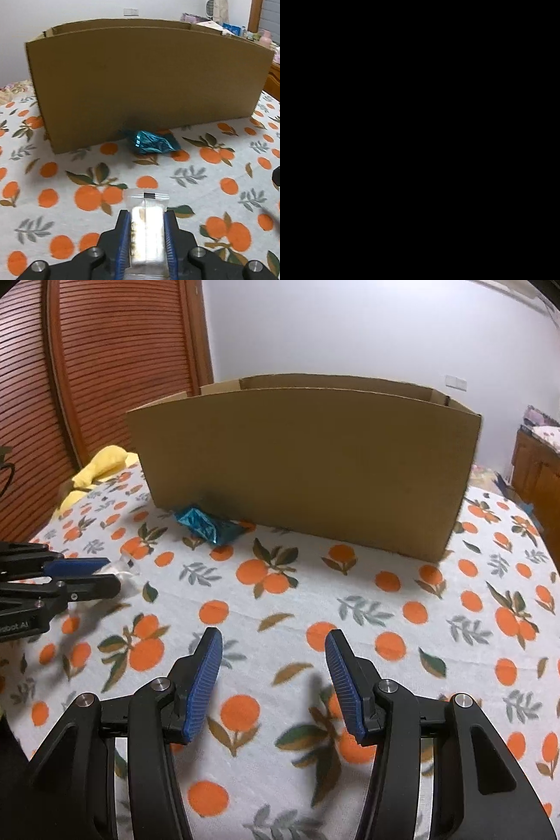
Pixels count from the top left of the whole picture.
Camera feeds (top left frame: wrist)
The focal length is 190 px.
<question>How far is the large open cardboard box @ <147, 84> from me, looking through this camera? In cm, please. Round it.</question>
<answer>18 cm</answer>
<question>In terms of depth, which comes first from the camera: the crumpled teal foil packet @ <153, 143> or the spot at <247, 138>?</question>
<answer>the crumpled teal foil packet @ <153, 143></answer>
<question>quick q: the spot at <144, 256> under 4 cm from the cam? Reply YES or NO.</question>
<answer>NO</answer>
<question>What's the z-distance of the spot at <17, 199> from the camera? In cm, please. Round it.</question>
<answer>15 cm</answer>
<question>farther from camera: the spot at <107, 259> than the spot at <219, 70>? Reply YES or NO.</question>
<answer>NO</answer>
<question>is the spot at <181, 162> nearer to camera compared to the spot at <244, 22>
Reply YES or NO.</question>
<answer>YES</answer>
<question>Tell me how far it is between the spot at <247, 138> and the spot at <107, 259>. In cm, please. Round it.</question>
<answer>24 cm</answer>
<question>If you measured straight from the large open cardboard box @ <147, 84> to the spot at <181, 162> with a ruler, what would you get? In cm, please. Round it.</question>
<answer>9 cm</answer>
